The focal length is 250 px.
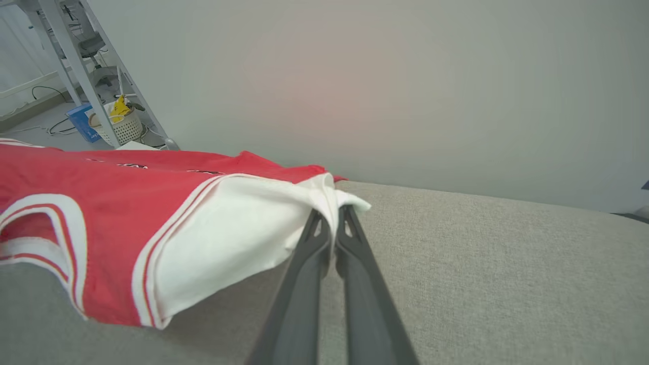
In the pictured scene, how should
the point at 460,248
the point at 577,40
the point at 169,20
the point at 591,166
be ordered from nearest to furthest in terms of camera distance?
1. the point at 460,248
2. the point at 577,40
3. the point at 591,166
4. the point at 169,20

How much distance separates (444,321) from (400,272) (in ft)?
0.173

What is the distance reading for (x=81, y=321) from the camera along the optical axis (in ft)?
0.783

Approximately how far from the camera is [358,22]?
0.381m

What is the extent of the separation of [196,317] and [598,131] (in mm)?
587

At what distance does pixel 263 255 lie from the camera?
121 millimetres

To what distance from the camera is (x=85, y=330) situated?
23.2 cm

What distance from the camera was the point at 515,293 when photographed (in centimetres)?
21.5

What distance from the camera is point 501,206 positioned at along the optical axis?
11.89 inches

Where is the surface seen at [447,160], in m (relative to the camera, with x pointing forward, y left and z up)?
(0.487, -0.243, 0.042)

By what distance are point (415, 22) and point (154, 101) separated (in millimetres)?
720

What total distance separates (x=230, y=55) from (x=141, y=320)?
0.515m

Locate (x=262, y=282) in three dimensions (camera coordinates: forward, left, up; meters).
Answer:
(0.249, 0.061, -0.100)

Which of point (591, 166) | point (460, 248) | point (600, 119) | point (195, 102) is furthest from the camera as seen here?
point (195, 102)

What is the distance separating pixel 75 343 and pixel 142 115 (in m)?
1.597

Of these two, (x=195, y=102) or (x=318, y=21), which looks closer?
(x=318, y=21)

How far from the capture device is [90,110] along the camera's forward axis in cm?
146.4

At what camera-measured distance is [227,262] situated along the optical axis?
11.8 cm

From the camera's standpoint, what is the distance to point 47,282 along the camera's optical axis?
0.922 ft

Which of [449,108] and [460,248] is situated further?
[449,108]

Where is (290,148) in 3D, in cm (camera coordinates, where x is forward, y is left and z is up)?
(62.4, 8.2, 8.5)

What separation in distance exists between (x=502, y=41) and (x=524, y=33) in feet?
0.083
